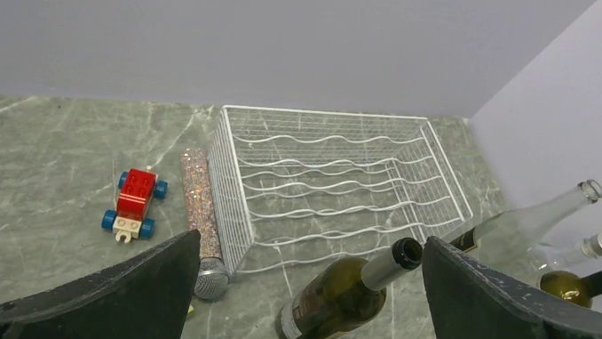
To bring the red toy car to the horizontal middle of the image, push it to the right.
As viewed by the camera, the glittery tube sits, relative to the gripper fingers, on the left.
